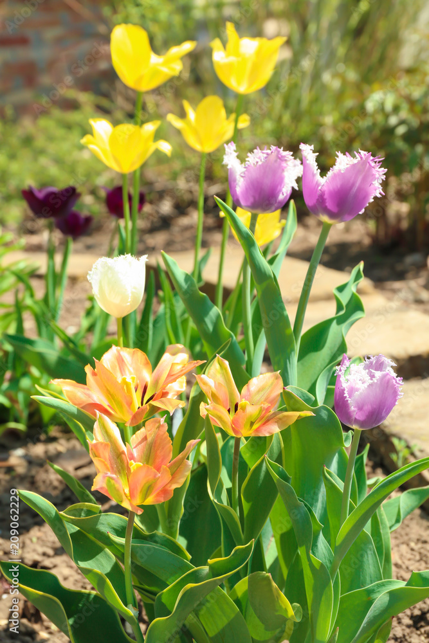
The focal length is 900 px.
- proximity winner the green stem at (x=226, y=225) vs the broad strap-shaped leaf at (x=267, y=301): The broad strap-shaped leaf
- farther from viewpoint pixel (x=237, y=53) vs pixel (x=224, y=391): Pixel (x=237, y=53)
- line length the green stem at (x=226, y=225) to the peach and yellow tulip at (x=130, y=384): 33.0 cm
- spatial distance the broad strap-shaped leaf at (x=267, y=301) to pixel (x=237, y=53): 33.7 cm
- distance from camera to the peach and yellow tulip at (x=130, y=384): 79.5 cm
